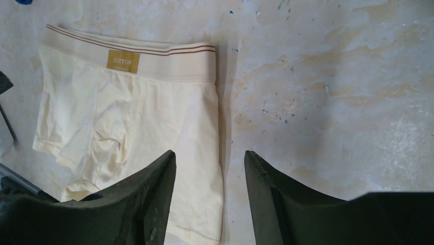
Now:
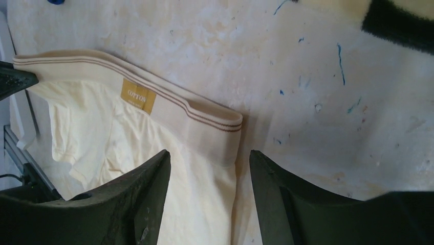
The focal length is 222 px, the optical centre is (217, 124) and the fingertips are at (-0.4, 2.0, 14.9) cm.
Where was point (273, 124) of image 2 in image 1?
[230, 38]
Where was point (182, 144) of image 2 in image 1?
[171, 82]
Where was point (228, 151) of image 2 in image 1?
[209, 67]
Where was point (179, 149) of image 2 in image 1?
[169, 90]
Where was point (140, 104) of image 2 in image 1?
[127, 67]
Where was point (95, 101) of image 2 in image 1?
[81, 81]
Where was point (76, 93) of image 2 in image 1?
[65, 77]
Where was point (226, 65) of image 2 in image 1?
[187, 6]
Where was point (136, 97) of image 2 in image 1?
[122, 62]
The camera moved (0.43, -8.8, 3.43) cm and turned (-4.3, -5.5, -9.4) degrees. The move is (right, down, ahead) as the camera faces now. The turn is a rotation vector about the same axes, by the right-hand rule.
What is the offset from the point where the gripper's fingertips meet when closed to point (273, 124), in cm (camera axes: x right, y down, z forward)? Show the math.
Same point in image 1: (230, 38)
Lens distortion: small
With the camera's turn undone = (230, 38) rotated by (4.3, 5.5, 9.4) degrees = (268, 22)
Disparity in y = 22 - 124 = -102 px
Pixels from centre = 22 - 124 = -102 px
Depth = (focal length * move down - pixels from centre * move ahead) / disparity = (222 * (-8.8) - (-102) * 3.43) / (-102) = (-1953.6 - (-349.86)) / (-102) = -1603.74 / (-102) = 15.7 cm
Right of the camera = (x - centre x) * depth / focal length = (273 - 217) * 15.7 / 222 = 4.0 cm
Down from the camera = (y - centre y) * depth / focal length = (124 - 124) * 15.7 / 222 = 0.0 cm
Offset = (right, down, depth) - fingertips = (4.0, 0.0, 15.7) - (-0.4, 2.0, 14.9) = (4.4, -2.0, 0.8) cm
Between the fingers? no
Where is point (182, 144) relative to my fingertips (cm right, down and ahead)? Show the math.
Same point in image 1: (171, 82)
Lens distortion: small
With the camera's turn undone = (171, 82) rotated by (4.3, 5.5, 9.4) degrees = (201, 60)
Disparity in y = 60 - 144 = -84 px
Pixels from centre = 60 - 124 = -64 px
Depth = (focal length * move down - pixels from centre * move ahead) / disparity = (222 * (-8.8) - (-64) * 3.43) / (-84) = (-1953.6 - (-219.52)) / (-84) = -1734.08 / (-84) = 20.6 cm
Right of the camera = (x - centre x) * depth / focal length = (182 - 217) * 20.6 / 222 = -3.2 cm
Down from the camera = (y - centre y) * depth / focal length = (144 - 124) * 20.6 / 222 = 1.9 cm
Offset = (right, down, depth) - fingertips = (-3.2, 1.9, 20.6) - (-0.4, 2.0, 14.9) = (-2.8, -0.1, 5.7) cm
Between the fingers? no
